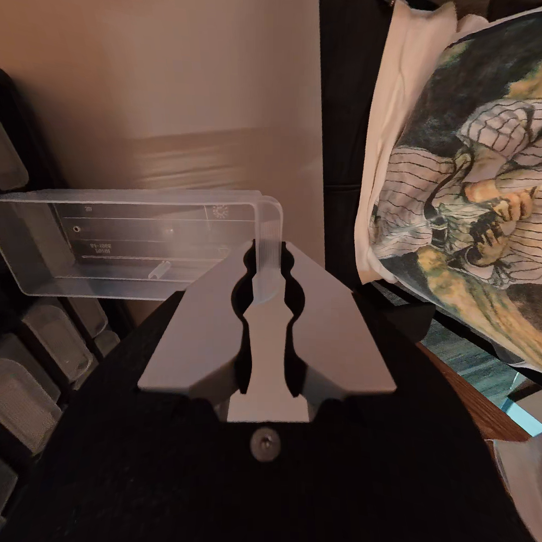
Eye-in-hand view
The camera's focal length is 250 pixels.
What depth does the camera see the surface at <68, 74> at in cm? A rough figure will do.
=> 18
What's the z-distance of the surface at <249, 477> from the camera in cm? A rough figure will do.
=> 5
Need to know the nearer one: the surface at <218, 382> or the surface at <71, 221>.
=> surface at <218, 382>
Which is nearer to us in this shot, the surface at <57, 167> or the surface at <33, 462>?
=> surface at <33, 462>
